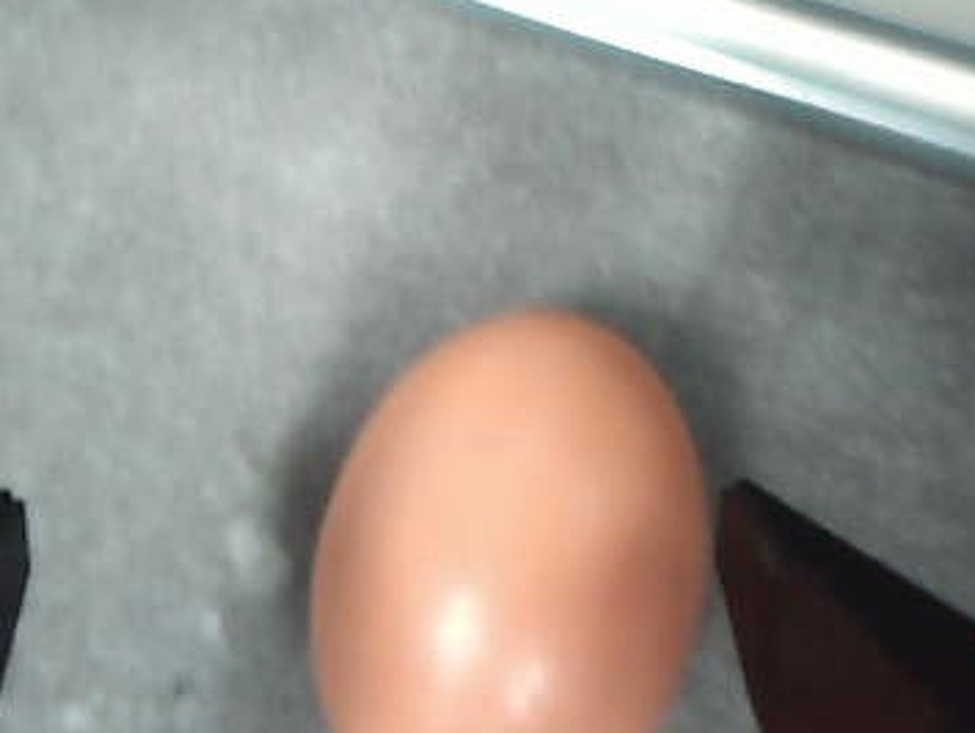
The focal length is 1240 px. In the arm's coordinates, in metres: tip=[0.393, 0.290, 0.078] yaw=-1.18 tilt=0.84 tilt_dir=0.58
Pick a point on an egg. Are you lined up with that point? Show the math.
Egg: pixel (513, 569)
Spot straight below the gripper: (404, 552)
Error right in the picture ≈ 0.011 m
Error up in the picture ≈ -0.002 m
Picture right, in the arm's axes = (cos(yaw), sin(yaw)) = (cos(-1.18), sin(-1.18)) = (0.381, -0.925)
Picture up, in the arm's axes = (-sin(yaw), cos(yaw)) = (0.925, 0.381)
Move = error right * picture right + error up * picture up = 0.011 * (0.381, -0.925) + (-0.002) * (0.925, 0.381) = (0.002, -0.011) m
Target = tip + move = (0.393, 0.290) + (0.002, -0.011) = (0.395, 0.279) m
Distance to move = sqrt(0.002^2 + (-0.011)^2) = 0.011 m
Lined up (within 0.02 m)? 0.011 < 0.02, so yes
